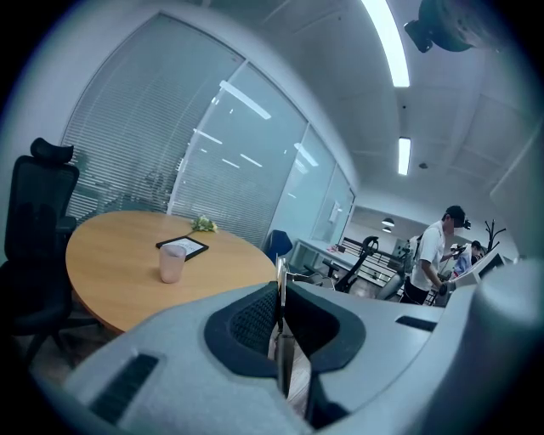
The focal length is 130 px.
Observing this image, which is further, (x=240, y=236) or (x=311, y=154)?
(x=311, y=154)

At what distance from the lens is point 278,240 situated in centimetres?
160.3

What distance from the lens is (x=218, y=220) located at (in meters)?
1.144

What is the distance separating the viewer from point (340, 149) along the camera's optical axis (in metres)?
2.193

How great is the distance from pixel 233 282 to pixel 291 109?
1.822m

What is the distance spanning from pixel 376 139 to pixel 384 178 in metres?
1.477

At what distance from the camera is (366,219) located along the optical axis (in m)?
4.158

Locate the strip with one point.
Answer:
(280, 274)

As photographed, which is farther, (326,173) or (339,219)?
(339,219)

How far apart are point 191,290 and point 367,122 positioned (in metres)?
3.288

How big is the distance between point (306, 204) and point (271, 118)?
1.258 m

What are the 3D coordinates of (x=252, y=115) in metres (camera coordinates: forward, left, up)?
(1.040, 0.211, 0.992)

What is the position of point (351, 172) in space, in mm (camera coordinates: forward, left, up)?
(2771, -1874, 1088)

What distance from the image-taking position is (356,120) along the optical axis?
196.7cm

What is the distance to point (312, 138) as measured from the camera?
5.369ft

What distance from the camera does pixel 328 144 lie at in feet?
6.252

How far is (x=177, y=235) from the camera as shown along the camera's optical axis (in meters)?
0.590

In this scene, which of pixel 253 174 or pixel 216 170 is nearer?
pixel 216 170
